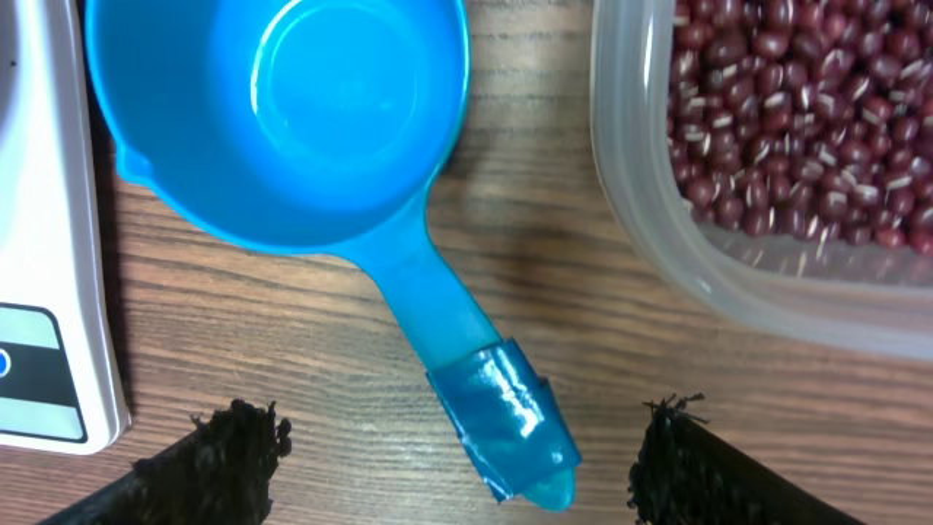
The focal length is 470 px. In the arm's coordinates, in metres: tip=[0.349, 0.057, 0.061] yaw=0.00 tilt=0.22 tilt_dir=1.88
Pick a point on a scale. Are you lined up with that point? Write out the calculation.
Scale: pixel (63, 403)
Where the gripper would land: (467, 390)
Error right in the image ≈ -0.144 m
Error up in the image ≈ -0.031 m
Image right, in the arm's axes = (cos(yaw), sin(yaw)) = (cos(0.00), sin(0.00)) = (1.000, 0.000)
Image up, in the arm's axes = (-sin(yaw), cos(yaw)) = (0.000, 1.000)
Move = error right × image right + error up × image up = -0.144 × (1.000, 0.000) + (-0.031) × (0.000, 1.000) = (-0.144, -0.031) m
New position = tip + move = (0.349, 0.057) + (-0.144, -0.031) = (0.205, 0.026) m
Distance to move = √((-0.144)² + (-0.031)²) = 0.147 m
Lined up (within 0.02 m)? 0.147 ≥ 0.02, so no
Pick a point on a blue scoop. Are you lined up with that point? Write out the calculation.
Blue scoop: pixel (283, 102)
Where the gripper would land: (467, 390)
Error right in the image ≈ -0.061 m
Error up in the image ≈ 0.070 m
Image right, in the arm's axes = (cos(yaw), sin(yaw)) = (cos(0.00), sin(0.00)) = (1.000, 0.000)
Image up, in the arm's axes = (-sin(yaw), cos(yaw)) = (0.000, 1.000)
Move = error right × image right + error up × image up = -0.061 × (1.000, 0.000) + 0.070 × (0.000, 1.000) = (-0.061, 0.070) m
New position = tip + move = (0.349, 0.057) + (-0.061, 0.070) = (0.288, 0.127) m
Distance to move = √((-0.061)² + 0.070²) = 0.093 m
Lined up (within 0.02 m)? 0.093 ≥ 0.02, so no
